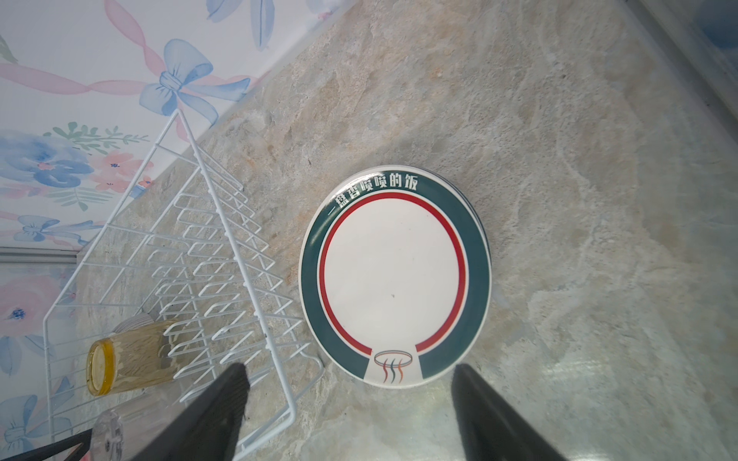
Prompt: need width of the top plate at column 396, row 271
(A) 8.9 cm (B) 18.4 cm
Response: (B)

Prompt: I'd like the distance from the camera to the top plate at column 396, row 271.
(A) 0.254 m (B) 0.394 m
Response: (A)

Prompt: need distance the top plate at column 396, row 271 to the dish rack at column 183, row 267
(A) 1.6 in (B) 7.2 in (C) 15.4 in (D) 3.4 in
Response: (C)

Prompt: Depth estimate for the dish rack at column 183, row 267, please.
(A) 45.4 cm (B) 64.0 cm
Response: (A)

